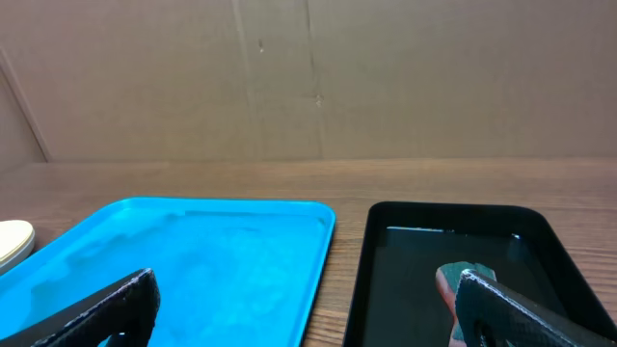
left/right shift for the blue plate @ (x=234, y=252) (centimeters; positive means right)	-9.5
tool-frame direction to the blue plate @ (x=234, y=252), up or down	down
